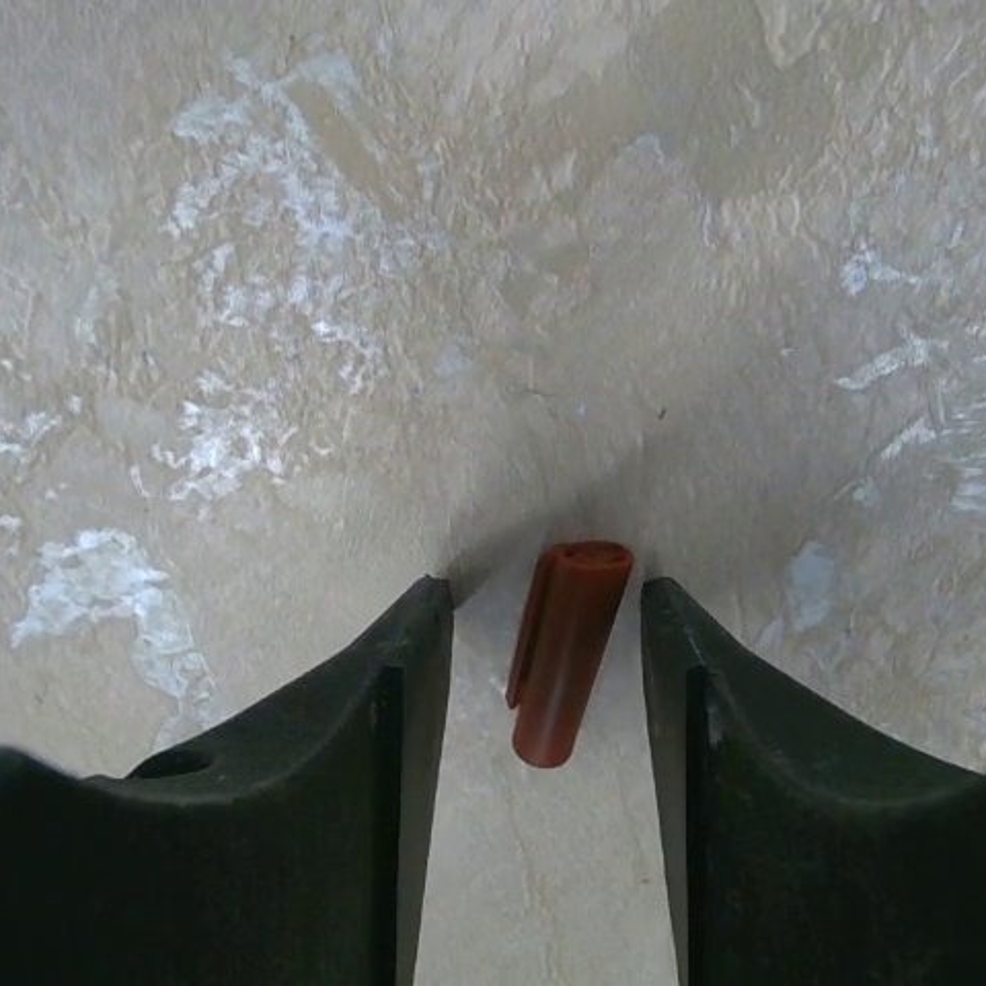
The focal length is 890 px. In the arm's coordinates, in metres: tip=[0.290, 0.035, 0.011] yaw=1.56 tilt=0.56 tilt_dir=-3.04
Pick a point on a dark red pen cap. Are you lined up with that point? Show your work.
Dark red pen cap: at (584, 570)
Where the gripper would land: (545, 599)
Offset right in the image ~ 0.006 m
Offset up in the image ~ 0.008 m
Image right, in the arm's axes = (cos(yaw), sin(yaw)) = (cos(1.56), sin(1.56)) = (0.011, 1.000)
Image up, in the arm's axes = (-sin(yaw), cos(yaw)) = (-1.000, 0.011)
Move = offset right * image right + offset up * image up = 0.006 * (0.011, 1.000) + 0.008 * (-1.000, 0.011) = (-0.008, 0.006) m
Goal = tip + move = (0.290, 0.035) + (-0.008, 0.006) = (0.282, 0.041) m
Distance to move = sqrt((-0.008)**2 + 0.006**2) = 0.010 m
Lined up (within 0.02 m)? 0.010 < 0.02, so yes
